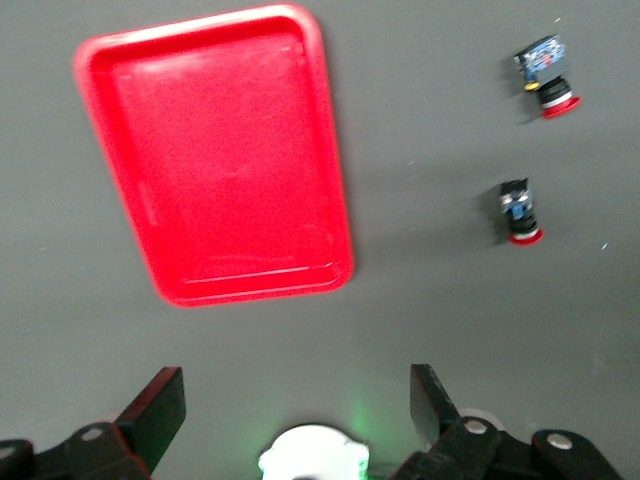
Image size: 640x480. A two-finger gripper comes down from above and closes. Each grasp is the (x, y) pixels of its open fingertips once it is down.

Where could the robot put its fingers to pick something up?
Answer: [[530, 39], [553, 118]]

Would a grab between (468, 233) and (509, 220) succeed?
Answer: No

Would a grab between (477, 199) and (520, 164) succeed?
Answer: No

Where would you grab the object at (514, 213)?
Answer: [[494, 219], [535, 204]]

